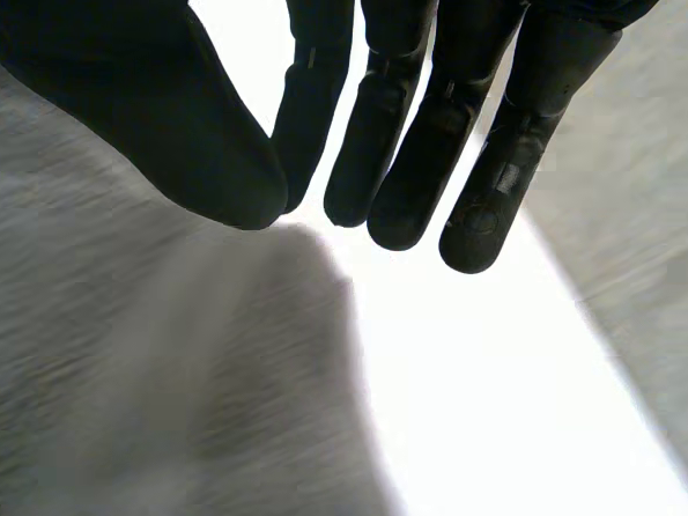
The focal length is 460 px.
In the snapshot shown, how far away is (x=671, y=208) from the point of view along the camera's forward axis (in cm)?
51.9

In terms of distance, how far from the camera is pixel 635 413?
18.65 inches

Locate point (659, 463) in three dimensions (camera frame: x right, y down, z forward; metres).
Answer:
(0.302, 0.197, 0.441)

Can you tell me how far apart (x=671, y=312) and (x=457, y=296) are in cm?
31.2

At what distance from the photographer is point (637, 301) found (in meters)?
0.528

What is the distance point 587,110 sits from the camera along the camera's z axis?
1.989 ft

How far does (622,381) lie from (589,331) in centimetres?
6.2

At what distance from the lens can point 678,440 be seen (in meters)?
0.481

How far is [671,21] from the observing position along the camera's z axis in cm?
55.0

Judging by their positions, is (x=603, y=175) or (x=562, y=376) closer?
(x=562, y=376)

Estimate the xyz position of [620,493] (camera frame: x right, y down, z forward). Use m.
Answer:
(0.212, 0.181, 0.352)

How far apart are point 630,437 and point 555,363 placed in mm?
110

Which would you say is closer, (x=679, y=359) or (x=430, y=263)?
(x=430, y=263)

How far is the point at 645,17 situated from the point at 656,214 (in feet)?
0.824

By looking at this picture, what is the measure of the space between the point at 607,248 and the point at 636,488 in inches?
11.22

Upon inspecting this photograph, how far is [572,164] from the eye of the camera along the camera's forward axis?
0.609 metres

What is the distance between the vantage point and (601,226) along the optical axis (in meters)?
0.570

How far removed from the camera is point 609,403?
44.3cm

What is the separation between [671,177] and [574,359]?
25.3cm

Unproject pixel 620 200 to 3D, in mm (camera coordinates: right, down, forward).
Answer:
(335, -69, 559)

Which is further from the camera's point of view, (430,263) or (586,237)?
(586,237)
